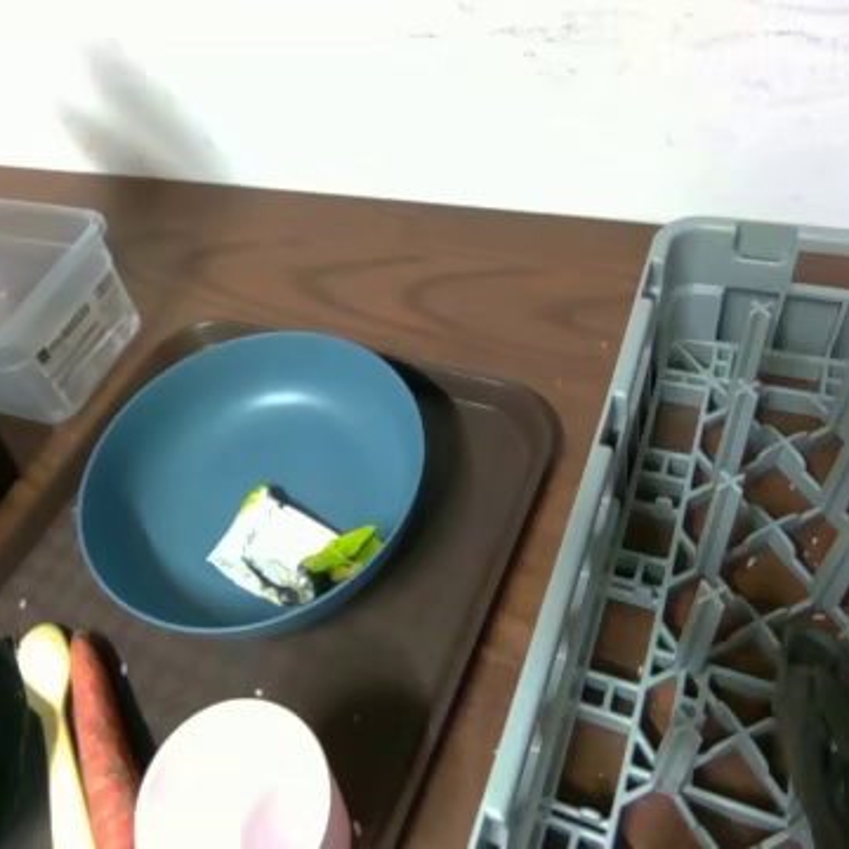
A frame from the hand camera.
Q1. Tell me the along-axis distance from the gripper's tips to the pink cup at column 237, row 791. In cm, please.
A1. 13.2 cm

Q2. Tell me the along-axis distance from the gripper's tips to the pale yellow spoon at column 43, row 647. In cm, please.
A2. 26.4 cm

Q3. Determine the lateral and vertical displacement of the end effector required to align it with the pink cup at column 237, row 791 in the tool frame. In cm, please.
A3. 5.7 cm to the left; 17.6 cm down

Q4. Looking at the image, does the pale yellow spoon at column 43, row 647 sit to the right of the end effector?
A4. no

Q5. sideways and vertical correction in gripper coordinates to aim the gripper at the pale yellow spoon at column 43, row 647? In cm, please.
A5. 19.4 cm to the left; 22.3 cm down

